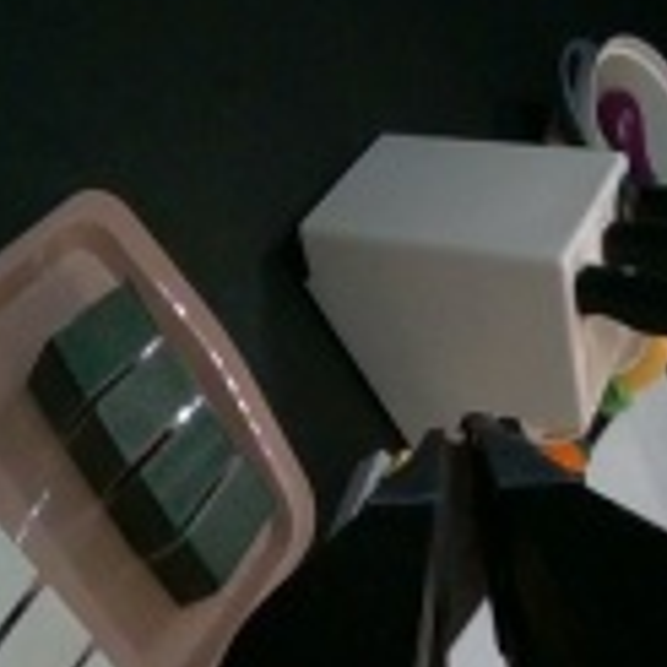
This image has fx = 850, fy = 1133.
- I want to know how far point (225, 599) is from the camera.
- About 0.34 meters
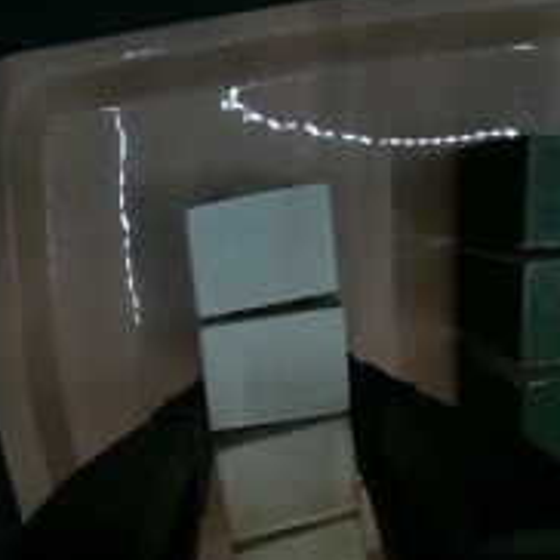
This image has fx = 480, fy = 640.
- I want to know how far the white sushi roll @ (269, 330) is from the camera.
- About 0.11 meters
